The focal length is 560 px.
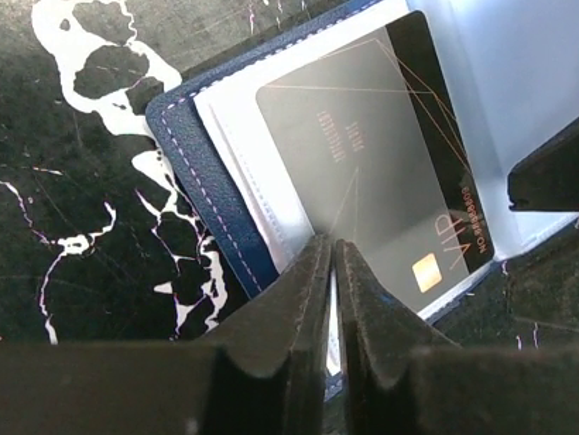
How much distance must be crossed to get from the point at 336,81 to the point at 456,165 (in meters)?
0.048

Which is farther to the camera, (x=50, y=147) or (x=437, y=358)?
(x=50, y=147)

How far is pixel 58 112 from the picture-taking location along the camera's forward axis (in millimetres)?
132

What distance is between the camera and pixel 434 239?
16.7cm

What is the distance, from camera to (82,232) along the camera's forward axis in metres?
0.142

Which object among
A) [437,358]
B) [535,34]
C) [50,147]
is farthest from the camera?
[535,34]

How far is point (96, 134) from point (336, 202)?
63 mm

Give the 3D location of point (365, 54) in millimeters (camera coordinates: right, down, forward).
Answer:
(20, -43, 142)

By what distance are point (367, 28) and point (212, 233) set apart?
67 millimetres

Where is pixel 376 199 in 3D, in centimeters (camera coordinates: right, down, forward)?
(2.5, -0.5, 15.5)

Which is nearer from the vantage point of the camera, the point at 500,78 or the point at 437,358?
the point at 437,358

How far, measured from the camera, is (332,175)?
149 millimetres

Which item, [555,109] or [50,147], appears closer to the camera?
[50,147]

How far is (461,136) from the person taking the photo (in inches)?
6.29

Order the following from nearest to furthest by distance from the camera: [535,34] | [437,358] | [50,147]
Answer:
[437,358] < [50,147] < [535,34]

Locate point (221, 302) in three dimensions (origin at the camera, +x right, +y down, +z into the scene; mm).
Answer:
(-19, 24, 160)

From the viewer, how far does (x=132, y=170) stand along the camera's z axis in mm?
142

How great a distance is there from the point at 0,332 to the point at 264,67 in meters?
0.091

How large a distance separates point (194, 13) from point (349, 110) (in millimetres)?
46

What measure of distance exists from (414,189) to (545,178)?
0.036 metres

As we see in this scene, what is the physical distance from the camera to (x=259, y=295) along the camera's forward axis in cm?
10.2

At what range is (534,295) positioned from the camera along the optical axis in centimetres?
11.6

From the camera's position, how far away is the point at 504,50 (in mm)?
154
